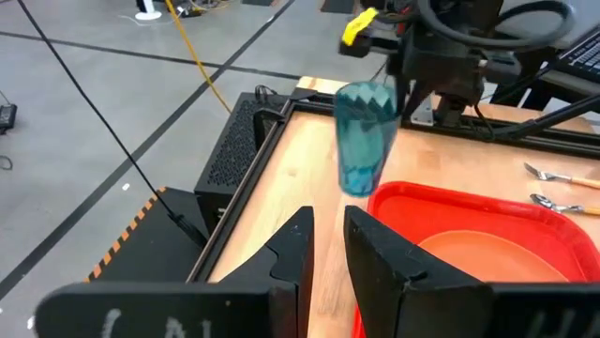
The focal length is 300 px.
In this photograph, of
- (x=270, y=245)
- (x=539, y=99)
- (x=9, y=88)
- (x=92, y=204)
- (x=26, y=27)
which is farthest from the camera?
(x=26, y=27)

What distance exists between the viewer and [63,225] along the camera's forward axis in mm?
1539

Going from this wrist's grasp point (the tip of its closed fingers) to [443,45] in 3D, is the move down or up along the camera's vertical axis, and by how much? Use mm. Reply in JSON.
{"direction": "up", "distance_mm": 133}

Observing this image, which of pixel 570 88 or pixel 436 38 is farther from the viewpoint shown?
pixel 570 88

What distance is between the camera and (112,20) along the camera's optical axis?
362.9 cm

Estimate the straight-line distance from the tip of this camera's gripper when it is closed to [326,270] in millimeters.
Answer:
375

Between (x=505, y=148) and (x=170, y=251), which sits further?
(x=170, y=251)

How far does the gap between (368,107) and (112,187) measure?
5.956 feet

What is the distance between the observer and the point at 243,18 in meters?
3.87

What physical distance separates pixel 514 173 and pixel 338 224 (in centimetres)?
39.8

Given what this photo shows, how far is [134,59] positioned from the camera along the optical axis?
2.93m

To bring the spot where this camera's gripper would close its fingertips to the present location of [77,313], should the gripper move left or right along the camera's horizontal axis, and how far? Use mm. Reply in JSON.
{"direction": "left", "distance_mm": 37}

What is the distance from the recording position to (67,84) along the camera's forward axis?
2559 millimetres

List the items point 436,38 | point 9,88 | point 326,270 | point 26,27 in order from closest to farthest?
point 436,38 → point 326,270 → point 9,88 → point 26,27

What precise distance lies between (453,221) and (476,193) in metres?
0.10

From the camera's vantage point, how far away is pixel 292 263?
66 millimetres

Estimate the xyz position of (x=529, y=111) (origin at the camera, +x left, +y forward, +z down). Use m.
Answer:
(-0.587, 0.776, -0.157)

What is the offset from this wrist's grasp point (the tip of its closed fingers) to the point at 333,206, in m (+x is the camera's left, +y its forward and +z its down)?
(-0.046, 0.441, 0.043)

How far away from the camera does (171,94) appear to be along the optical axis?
2.50 meters

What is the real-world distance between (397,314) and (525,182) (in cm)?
69.0

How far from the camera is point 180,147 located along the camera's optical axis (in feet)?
6.61

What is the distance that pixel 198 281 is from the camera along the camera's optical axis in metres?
0.43

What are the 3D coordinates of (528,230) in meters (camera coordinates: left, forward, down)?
(-0.389, 0.516, 0.101)

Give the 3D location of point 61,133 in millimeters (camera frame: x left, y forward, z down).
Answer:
(1681, 2090, -266)

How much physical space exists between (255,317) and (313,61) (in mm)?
3165

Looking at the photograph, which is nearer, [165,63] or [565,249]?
[565,249]

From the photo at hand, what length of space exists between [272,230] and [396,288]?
1.506 feet
